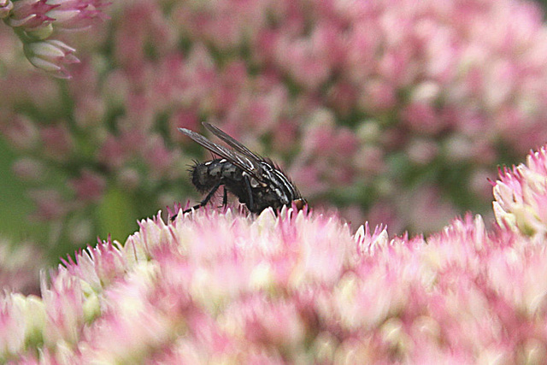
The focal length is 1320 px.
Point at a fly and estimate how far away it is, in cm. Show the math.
Pixel: (240, 176)
Endpoints: (179, 130), (303, 205)
Apparent span = √((303 - 179)² + (205 - 130)²) = 145 px
Real span ≈ 1.4 cm
Depth = focal length · real span / apparent span = 1320 · 1.4 / 145 = 12.7 cm
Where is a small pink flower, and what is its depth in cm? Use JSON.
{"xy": [50, 56], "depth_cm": 12.2}
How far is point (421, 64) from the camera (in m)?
0.153
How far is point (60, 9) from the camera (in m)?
0.121
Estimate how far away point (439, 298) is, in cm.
9.8
